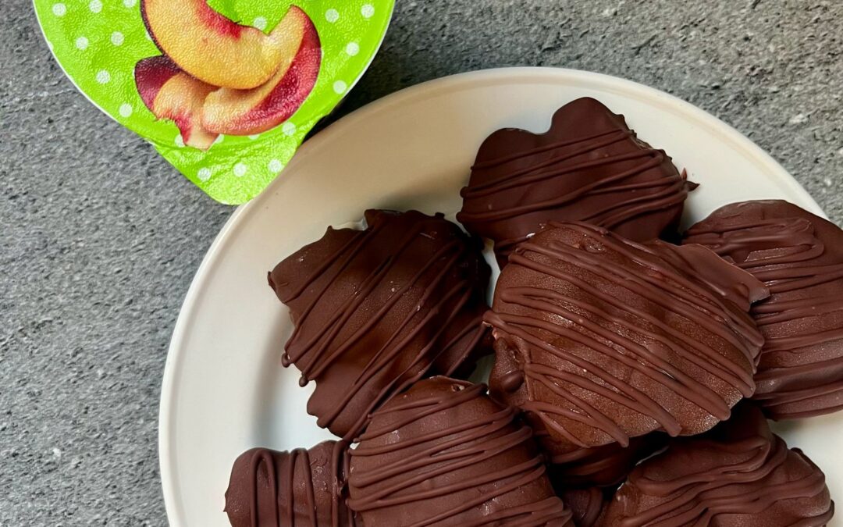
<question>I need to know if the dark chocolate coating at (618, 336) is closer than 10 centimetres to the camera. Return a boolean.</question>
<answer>False</answer>
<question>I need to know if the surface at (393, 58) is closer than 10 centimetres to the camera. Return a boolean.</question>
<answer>False</answer>
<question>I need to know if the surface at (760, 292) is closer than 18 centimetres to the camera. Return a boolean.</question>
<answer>False</answer>
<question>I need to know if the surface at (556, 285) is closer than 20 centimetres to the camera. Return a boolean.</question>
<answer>False</answer>
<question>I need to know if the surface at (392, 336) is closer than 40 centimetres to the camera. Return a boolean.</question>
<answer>True</answer>
